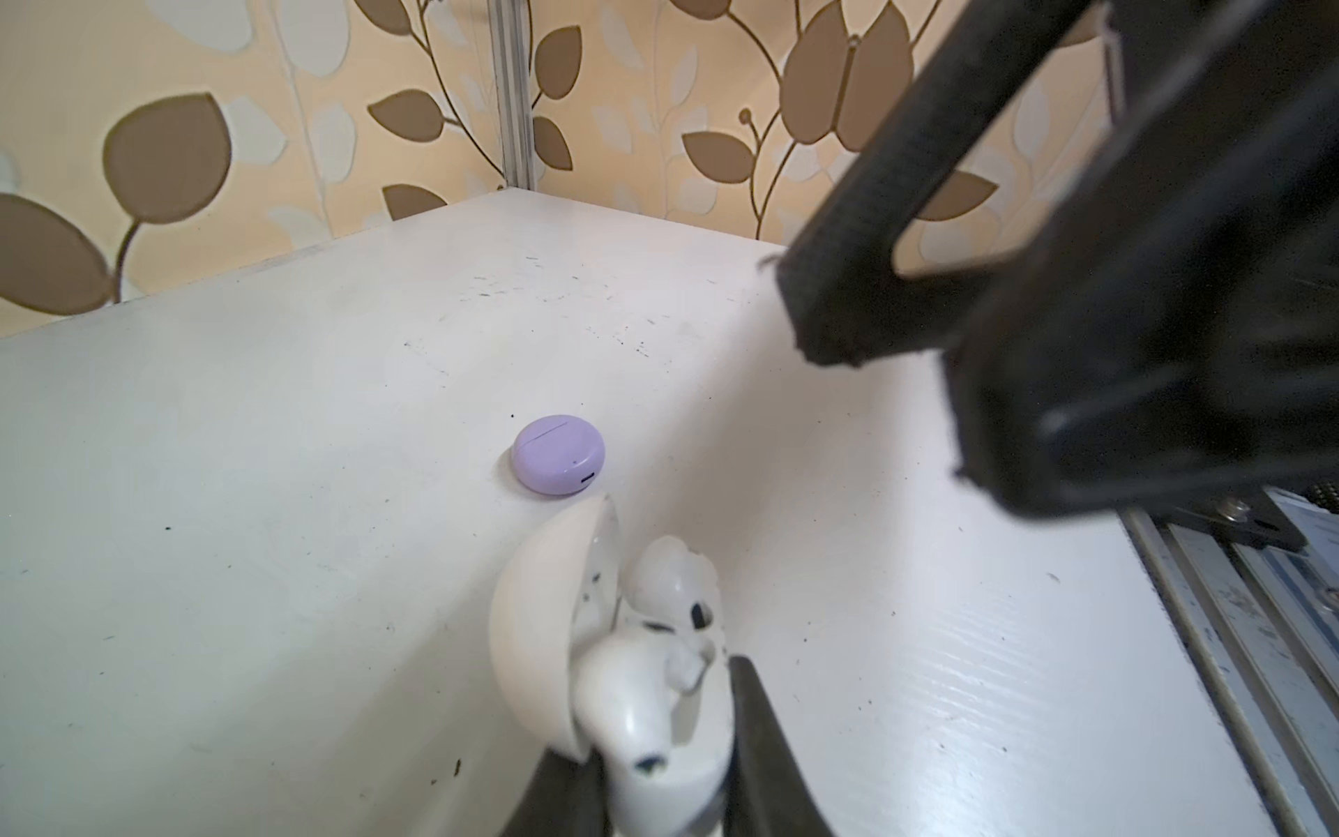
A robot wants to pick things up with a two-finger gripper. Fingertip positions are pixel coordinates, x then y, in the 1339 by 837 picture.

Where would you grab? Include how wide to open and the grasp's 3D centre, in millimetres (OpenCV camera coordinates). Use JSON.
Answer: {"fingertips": [[493, 469], [623, 456]], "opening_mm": 71, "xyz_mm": [-60, 24, 261]}

